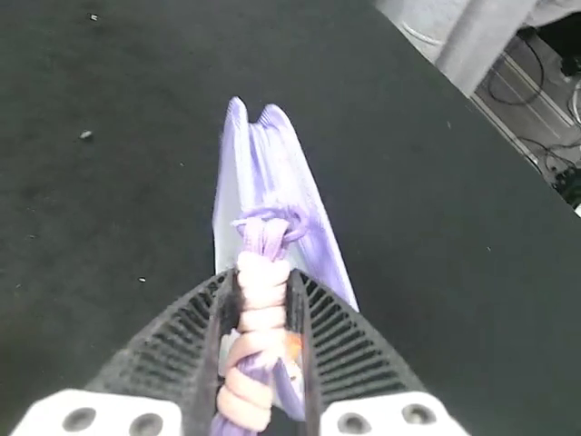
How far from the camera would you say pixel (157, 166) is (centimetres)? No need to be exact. 35
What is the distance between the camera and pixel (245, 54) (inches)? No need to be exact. 15
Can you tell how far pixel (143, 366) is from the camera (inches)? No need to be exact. 3
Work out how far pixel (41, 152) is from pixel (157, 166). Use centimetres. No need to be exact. 9
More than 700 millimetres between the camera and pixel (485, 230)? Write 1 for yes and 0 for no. 0
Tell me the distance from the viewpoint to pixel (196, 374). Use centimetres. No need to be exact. 9
